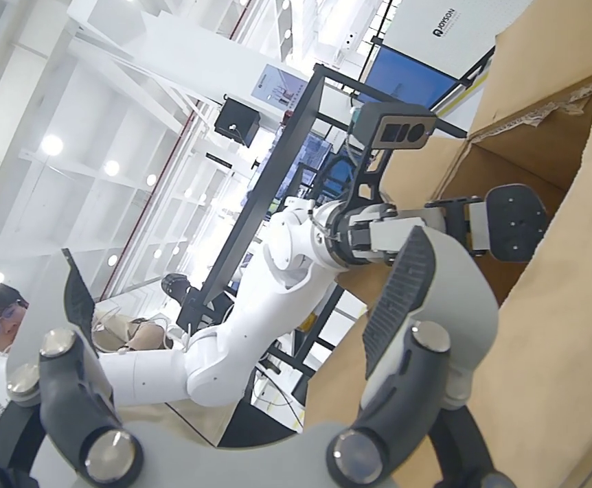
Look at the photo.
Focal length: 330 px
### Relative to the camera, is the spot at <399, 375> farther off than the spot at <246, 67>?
No.

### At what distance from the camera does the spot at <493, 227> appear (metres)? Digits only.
0.281

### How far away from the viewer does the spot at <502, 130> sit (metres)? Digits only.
0.333

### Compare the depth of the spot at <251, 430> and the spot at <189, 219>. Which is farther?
spot at <189, 219>

